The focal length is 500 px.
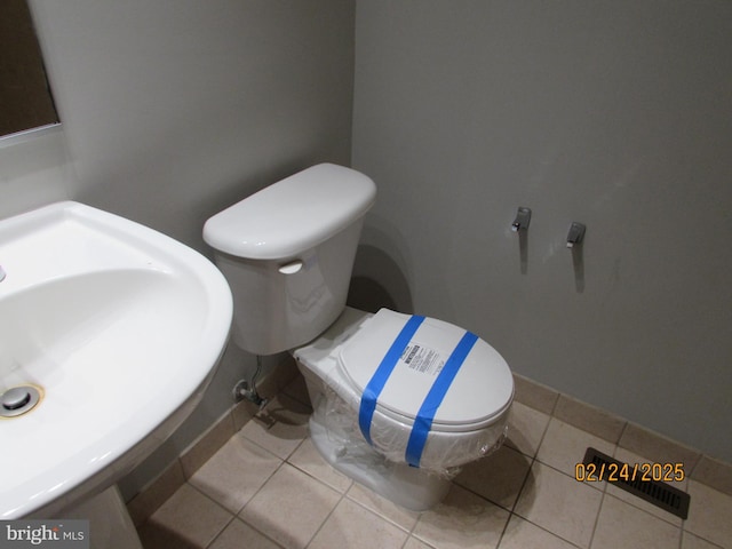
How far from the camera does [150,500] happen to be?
1.24m

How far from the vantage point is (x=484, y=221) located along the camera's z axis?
4.46 ft

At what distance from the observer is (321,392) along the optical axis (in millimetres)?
1319

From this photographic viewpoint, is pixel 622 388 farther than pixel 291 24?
Yes

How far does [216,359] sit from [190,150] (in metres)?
0.59

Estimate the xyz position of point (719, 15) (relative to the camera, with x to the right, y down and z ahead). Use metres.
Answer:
(0.65, -0.48, 0.92)

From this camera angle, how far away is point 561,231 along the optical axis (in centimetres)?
127

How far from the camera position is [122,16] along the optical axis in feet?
2.64

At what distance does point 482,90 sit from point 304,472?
43.3 inches

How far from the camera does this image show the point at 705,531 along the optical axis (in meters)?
1.27

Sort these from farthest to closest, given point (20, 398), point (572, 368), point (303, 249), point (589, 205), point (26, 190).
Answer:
point (572, 368), point (589, 205), point (303, 249), point (26, 190), point (20, 398)

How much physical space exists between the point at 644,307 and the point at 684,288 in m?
0.10

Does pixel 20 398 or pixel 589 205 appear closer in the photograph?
pixel 20 398

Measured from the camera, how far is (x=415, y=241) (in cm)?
151

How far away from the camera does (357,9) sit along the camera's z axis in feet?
4.21

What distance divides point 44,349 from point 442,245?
1044mm

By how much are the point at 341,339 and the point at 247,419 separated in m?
0.45

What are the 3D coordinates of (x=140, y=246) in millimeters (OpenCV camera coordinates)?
(-343, -43, 756)

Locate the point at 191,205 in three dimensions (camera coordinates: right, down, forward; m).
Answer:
(-0.37, -0.15, 1.06)

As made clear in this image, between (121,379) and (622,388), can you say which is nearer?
(121,379)

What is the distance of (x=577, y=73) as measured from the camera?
1085mm

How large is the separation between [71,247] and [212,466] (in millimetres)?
844

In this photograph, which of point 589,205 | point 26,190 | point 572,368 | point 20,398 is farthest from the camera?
point 572,368
